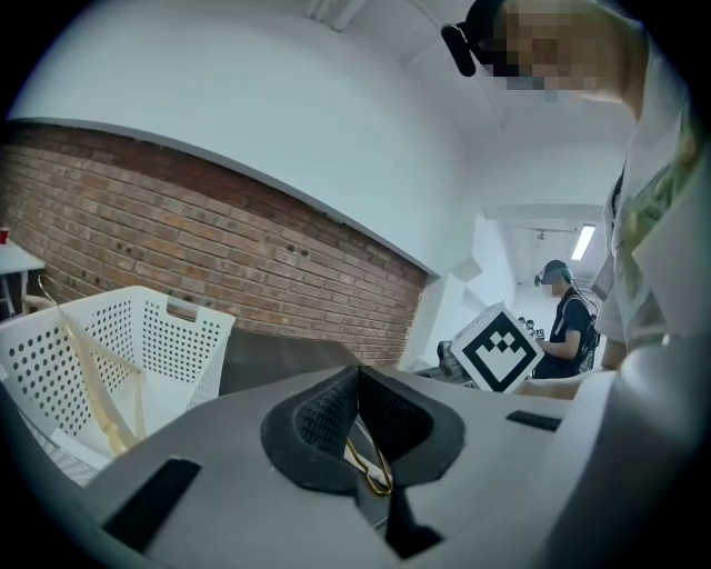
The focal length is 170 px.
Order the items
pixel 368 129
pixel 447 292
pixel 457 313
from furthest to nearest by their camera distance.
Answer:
pixel 457 313 > pixel 447 292 > pixel 368 129

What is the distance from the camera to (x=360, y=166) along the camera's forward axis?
0.754 m

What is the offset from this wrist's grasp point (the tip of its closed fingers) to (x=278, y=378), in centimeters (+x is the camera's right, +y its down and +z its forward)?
(-26.2, 25.5, 36.3)

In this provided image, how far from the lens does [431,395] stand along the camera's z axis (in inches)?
2.46

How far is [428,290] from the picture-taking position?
138.7 centimetres

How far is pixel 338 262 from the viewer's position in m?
0.930

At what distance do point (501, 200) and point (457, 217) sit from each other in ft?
1.460

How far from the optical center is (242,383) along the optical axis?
0.379 m

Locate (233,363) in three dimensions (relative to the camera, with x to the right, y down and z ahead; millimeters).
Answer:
(-397, 261, 441)

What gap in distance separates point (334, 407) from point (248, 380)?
19.67 inches

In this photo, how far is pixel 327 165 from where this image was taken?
66.5 centimetres

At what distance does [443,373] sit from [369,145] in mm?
1042

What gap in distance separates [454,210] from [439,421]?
1.676 m

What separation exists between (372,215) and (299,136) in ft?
1.694

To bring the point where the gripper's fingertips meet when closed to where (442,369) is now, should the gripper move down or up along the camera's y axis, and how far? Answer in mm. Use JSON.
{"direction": "down", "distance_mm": 38}

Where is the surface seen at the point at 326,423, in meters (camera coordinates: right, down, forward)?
(-0.015, 0.069, 0.067)

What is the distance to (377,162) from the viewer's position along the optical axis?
803mm

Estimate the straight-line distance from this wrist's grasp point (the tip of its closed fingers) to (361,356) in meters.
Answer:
1.122

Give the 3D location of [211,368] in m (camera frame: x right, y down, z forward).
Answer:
(-0.213, 0.125, 0.185)

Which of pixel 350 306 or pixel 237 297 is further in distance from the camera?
pixel 350 306

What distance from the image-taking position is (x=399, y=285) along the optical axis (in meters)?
1.238

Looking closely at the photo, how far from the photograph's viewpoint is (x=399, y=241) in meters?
0.980

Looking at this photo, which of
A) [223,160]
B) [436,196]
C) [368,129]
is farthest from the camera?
[436,196]

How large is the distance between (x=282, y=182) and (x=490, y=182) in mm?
1771

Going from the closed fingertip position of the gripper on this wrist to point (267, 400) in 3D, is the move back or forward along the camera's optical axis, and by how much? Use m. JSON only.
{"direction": "back", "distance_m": 0.051}

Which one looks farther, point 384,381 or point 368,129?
point 368,129

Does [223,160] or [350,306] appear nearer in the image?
[223,160]
